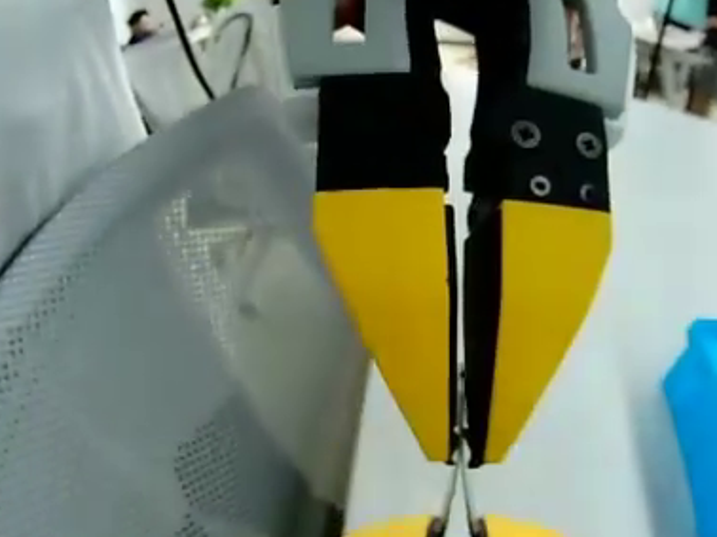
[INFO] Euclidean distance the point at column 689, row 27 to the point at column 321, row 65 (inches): 82
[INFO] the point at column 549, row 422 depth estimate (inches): 7
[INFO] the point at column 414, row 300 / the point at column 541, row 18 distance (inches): 3
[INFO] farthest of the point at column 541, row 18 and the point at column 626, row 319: point at column 626, row 319
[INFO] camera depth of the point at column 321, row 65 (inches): 3
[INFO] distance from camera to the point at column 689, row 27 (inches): 44
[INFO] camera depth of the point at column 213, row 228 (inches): 8
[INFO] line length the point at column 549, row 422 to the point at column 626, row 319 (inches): 4
